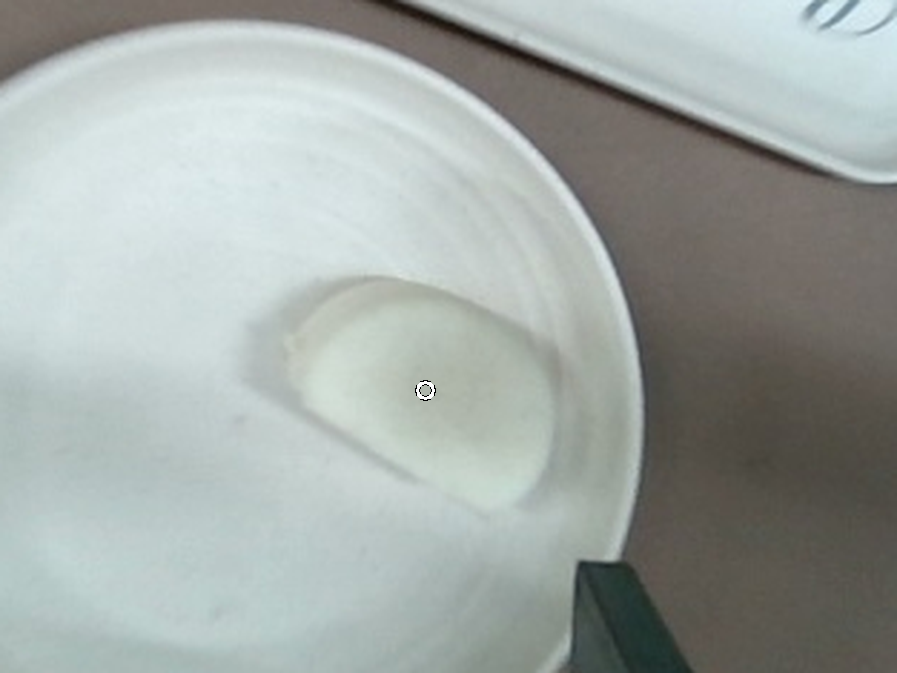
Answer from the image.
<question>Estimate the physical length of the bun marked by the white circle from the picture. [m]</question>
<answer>Somewhere around 0.072 meters.</answer>
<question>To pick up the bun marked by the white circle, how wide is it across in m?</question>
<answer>roughly 0.046 meters</answer>
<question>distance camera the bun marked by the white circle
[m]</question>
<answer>That's 0.276 meters.</answer>
